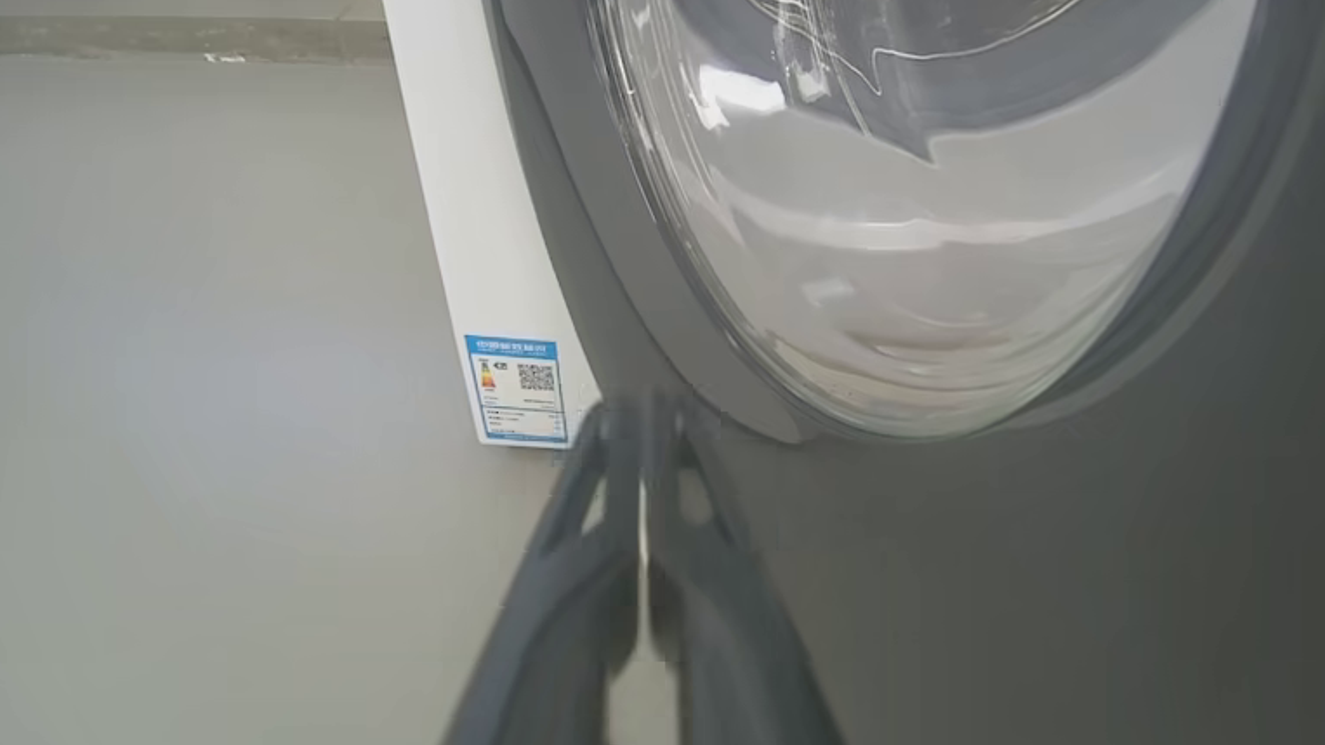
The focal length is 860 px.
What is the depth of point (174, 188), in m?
1.023
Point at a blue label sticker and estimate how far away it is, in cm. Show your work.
Pixel: (520, 389)
Opposite edges: (470, 395), (562, 384)
Size in the image = √((562 - 470)² + (395 - 384)²) = 93 px
True size ≈ 6.9 cm
Depth = focal length · true size / size in the image = 860 · 6.9 / 93 = 63.8 cm
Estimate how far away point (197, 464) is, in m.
0.677
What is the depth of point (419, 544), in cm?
61.4
